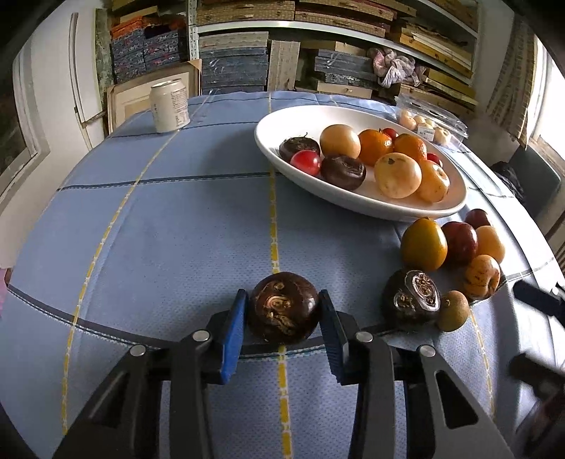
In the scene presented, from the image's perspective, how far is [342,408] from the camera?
8.8cm

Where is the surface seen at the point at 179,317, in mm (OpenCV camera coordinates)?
(-65, 48, 117)

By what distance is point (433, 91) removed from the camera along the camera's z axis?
0.89 meters

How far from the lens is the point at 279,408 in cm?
8.9

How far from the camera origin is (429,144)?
0.25 m

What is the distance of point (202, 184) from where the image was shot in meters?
0.20

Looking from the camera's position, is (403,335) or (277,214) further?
(277,214)

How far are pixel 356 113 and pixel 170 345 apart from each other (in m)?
0.38

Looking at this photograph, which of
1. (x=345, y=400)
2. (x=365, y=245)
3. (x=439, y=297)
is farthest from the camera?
(x=365, y=245)

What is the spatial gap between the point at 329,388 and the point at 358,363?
0.04 metres

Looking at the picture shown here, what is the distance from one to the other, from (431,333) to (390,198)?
4.97 inches

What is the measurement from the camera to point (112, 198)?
0.18 meters

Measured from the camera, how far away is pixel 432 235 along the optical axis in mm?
125

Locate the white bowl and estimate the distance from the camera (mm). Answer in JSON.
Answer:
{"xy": [353, 203], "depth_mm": 147}

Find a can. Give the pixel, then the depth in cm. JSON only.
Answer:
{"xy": [169, 105], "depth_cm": 26.0}

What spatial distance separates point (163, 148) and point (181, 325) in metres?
0.26

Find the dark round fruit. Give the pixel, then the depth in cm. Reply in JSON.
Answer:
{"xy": [282, 308], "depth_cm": 10.5}

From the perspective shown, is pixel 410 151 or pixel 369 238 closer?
pixel 369 238

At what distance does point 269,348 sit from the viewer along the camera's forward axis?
0.11 metres

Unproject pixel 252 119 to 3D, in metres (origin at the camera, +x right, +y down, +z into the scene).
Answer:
(-0.054, -0.204, 0.326)
